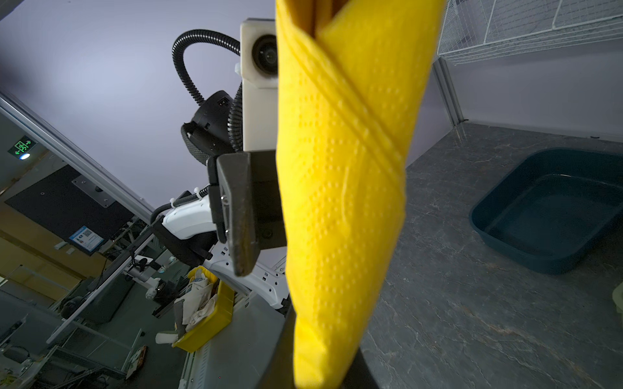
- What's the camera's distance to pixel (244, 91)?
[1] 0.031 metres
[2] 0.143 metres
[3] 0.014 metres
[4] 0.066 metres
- 2
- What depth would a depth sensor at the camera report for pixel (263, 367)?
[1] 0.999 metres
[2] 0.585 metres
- 2
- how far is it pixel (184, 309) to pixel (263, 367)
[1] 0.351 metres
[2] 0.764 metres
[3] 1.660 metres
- 1
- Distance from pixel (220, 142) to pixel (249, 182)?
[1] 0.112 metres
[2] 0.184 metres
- 1
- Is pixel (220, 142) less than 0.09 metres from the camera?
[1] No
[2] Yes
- 1
